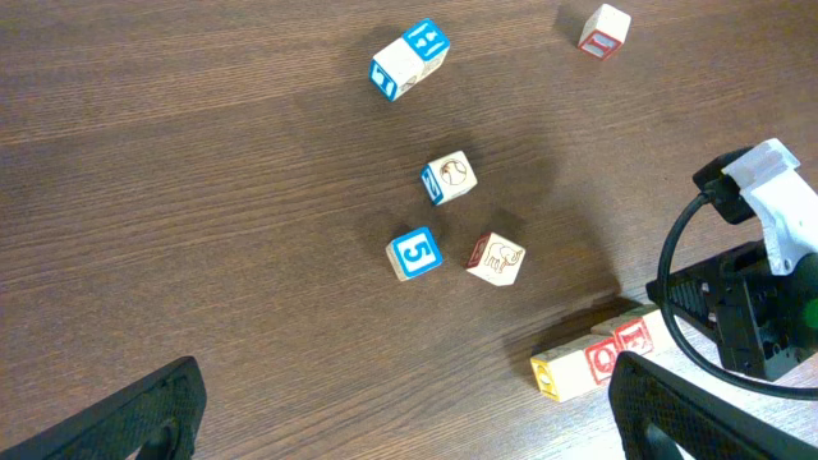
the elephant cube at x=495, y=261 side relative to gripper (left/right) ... right
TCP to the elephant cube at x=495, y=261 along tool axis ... 201 mm
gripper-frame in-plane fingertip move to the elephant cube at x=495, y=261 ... 64 mm right, then 87 mm down
